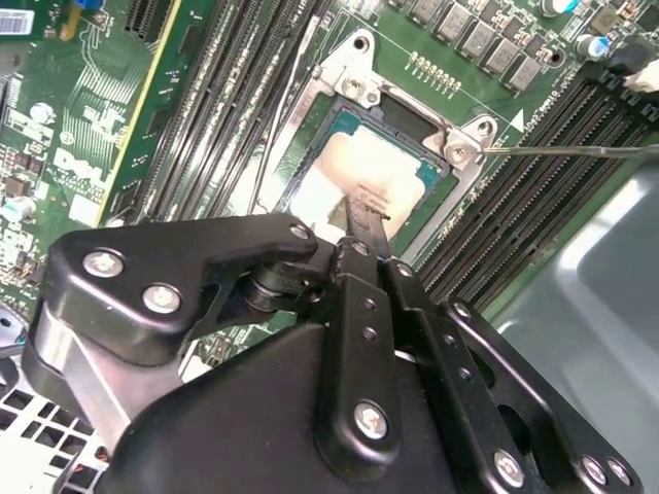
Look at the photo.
How much distance lies between the socket at (355, 77) and the point at (390, 176), point to point in m? Number only.
Answer: 0.039
Work out how far the point at (259, 266) is from the point at (289, 65). In m, please. Number only.
Answer: 0.082
Can you measure the point at (444, 24) to the point at (34, 48) in m? Number only.
Answer: 0.147
Give me the range from the camera to the socket at (355, 77). In m, please. Number only.
Answer: 0.146
Give me the direct distance from the point at (475, 271) to the point at (466, 316). In m, please. Number only.
Answer: 0.074
